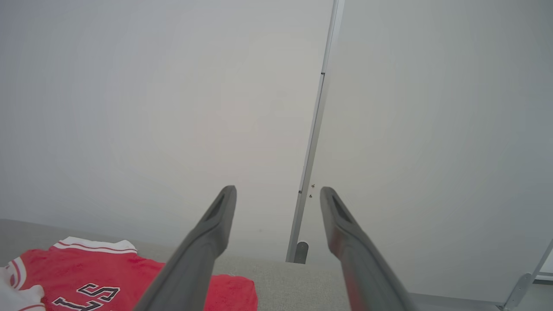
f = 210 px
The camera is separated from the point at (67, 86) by 57.6 cm.
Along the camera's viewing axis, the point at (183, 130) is 60.3 cm out.
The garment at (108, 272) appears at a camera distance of 36.2 cm.
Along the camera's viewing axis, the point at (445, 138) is 65.3 cm out.
